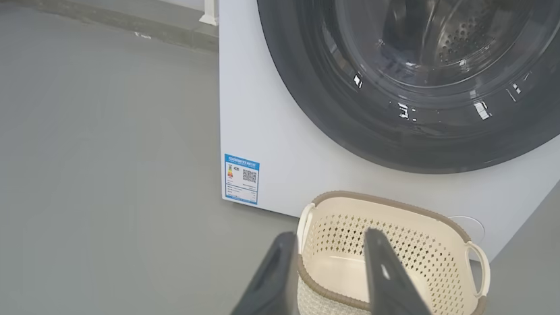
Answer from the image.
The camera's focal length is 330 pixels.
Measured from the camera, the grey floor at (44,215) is twenty-four inches away.
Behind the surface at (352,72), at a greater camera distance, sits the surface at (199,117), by eighteen inches.
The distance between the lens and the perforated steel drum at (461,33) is sixteen inches.
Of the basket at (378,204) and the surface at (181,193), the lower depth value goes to the basket at (378,204).
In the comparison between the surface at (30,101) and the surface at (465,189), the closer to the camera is the surface at (465,189).
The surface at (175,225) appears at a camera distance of twenty-four inches.
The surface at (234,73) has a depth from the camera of twenty inches.
